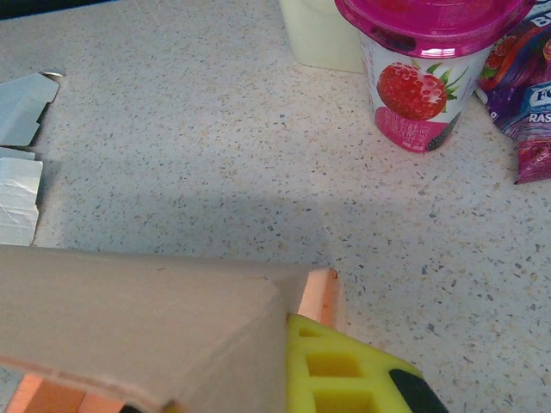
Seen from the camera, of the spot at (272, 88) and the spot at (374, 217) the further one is the spot at (272, 88).
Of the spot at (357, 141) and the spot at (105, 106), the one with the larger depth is the spot at (105, 106).
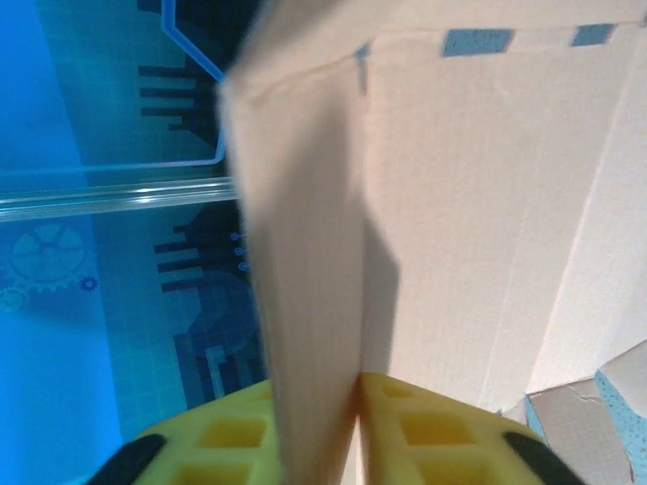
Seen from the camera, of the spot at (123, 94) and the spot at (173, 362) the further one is the spot at (173, 362).
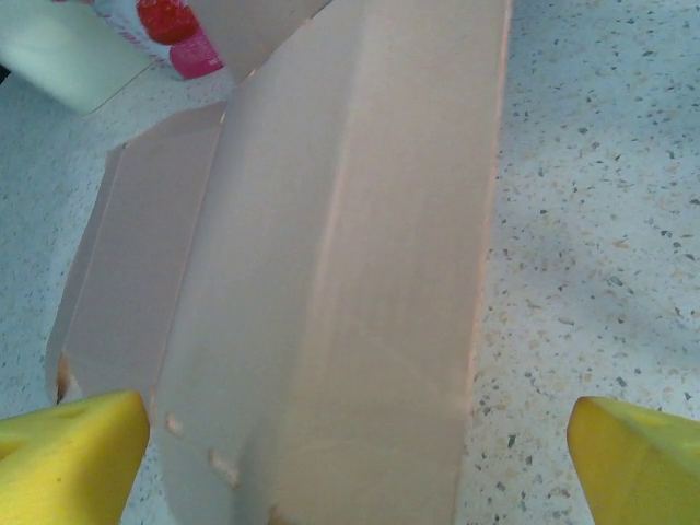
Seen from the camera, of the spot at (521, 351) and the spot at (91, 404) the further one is the spot at (521, 351).
